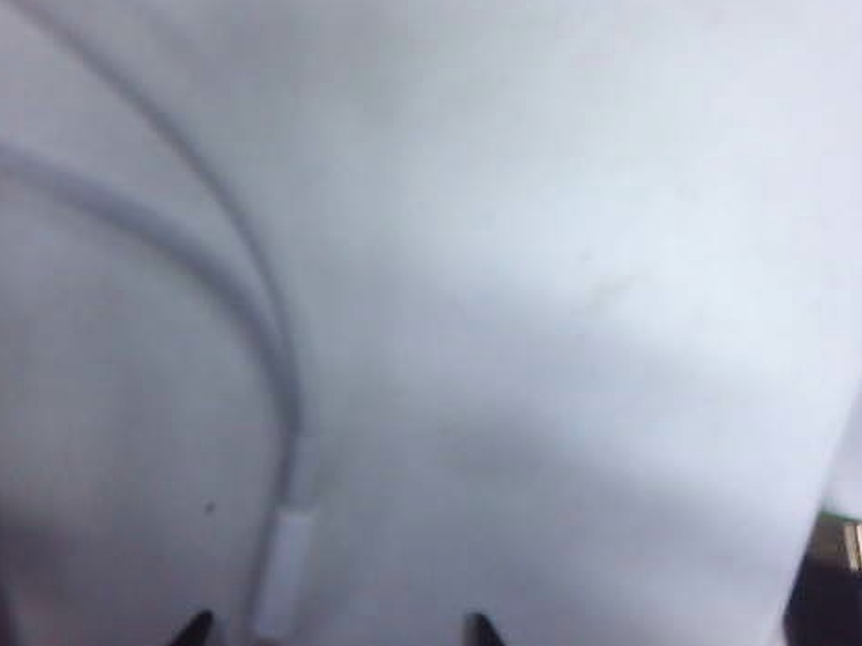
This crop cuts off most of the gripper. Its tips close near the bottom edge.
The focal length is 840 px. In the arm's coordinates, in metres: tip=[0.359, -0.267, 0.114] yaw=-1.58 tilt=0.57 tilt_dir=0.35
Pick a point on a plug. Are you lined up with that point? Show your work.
Plug: pixel (283, 563)
Where the gripper would land: (402, 555)
Gap right in the image ≈ -0.018 m
Gap up in the image ≈ -0.002 m
Image right, in the arm's axes = (cos(yaw), sin(yaw)) = (cos(-1.58), sin(-1.58)) = (-0.009, -1.000)
Image up, in the arm's axes = (-sin(yaw), cos(yaw)) = (1.000, -0.009)
Move = gap right × image right + gap up × image up = -0.018 × (-0.009, -1.000) + (-0.002) × (1.000, -0.009) = (-0.002, 0.018) m
New position = tip + move = (0.359, -0.267) + (-0.002, 0.018) = (0.357, -0.249) m
Distance to move = √((-0.002)² + 0.018²) = 0.018 m
Lined up (within 0.02 m)? 0.018 < 0.02, so yes
